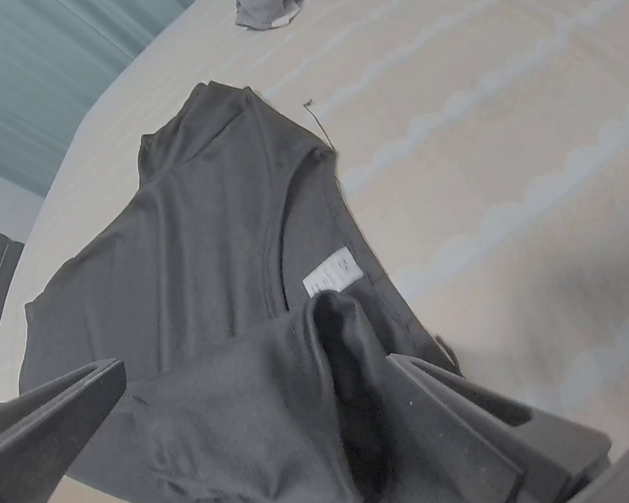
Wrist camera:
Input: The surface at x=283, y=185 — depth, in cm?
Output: I'd estimate 19.2cm.
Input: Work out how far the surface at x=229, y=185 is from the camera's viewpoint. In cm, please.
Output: I'd estimate 23.2cm.
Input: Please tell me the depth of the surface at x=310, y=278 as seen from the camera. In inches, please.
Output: That's 6.6in.
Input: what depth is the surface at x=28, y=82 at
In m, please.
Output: It's roughly 0.996m from the lens.
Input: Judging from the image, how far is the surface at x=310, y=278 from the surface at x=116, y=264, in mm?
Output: 249mm
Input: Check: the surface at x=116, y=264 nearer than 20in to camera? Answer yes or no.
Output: yes
